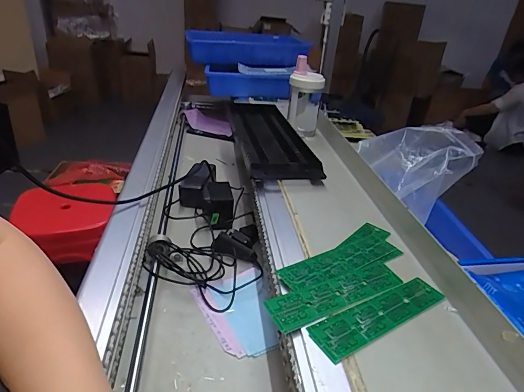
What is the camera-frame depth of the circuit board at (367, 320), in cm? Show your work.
Opposite edges: (320, 348), (428, 284)
Actual span across the view ≈ 14.3 cm
Span in the image = √((428 − 320)² + (348 − 284)²) = 126 px
Focal length ≈ 370 px
Distance = focal length × actual span ÷ span in the image = 370 × 14.3 ÷ 126 = 42.0 cm
